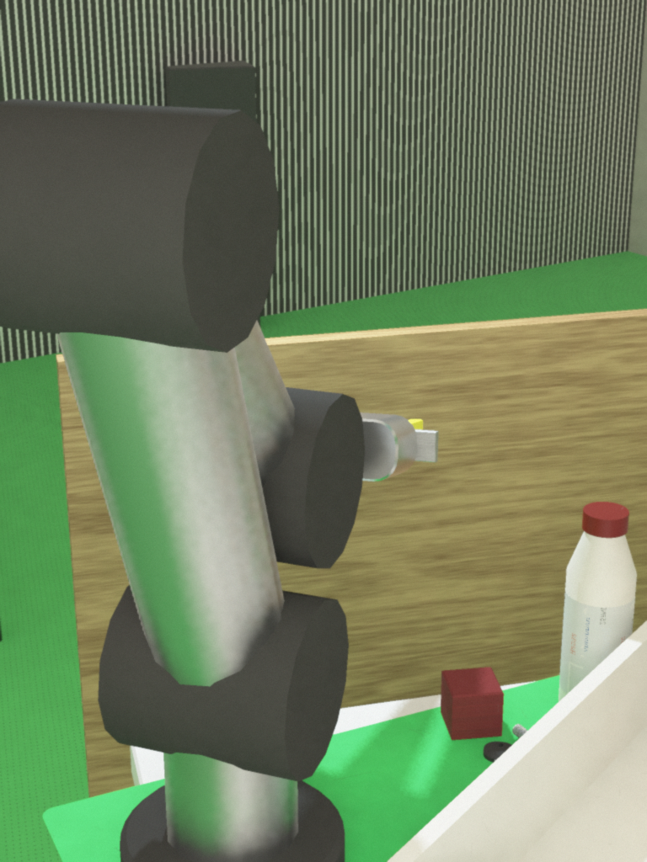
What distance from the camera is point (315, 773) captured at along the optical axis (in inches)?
35.81

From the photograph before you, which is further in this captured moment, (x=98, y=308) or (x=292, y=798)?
(x=292, y=798)

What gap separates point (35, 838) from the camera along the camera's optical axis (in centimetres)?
185.6

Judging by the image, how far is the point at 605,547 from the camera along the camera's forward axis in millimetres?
927

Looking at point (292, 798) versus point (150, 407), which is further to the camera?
point (292, 798)

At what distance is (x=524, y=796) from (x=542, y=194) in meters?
3.951

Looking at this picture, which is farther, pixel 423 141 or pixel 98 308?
pixel 423 141

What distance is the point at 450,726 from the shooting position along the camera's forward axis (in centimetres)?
94.4

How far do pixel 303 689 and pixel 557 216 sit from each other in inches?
161.06

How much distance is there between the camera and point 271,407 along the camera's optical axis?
698 mm

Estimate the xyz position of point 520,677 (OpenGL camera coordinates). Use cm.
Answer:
(20.1, -25.2, -144.8)

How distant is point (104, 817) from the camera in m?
0.867

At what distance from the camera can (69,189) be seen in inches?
21.34

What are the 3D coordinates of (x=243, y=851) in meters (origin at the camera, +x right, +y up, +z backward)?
(-0.043, -0.227, -0.763)

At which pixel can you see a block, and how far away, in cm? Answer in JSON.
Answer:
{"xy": [472, 703], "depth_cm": 93.5}

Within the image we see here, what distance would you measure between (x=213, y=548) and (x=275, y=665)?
3.31 inches

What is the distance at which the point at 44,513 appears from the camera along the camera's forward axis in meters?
2.833

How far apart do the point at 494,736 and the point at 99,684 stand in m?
0.319
